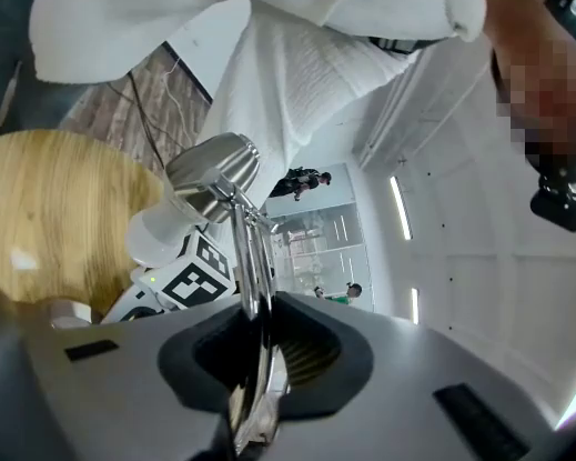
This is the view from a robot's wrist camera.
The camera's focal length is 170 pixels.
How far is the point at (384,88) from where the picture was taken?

The camera is 213.8 centimeters from the point at (384,88).

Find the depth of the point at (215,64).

It's roughly 139.4 centimeters from the lens.

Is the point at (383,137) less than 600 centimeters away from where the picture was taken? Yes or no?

Yes.

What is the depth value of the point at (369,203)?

Roughly 428.5 centimeters from the viewpoint.

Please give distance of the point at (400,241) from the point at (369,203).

About 128.9 centimeters, straight-line.

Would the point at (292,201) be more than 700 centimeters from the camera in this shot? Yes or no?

No.

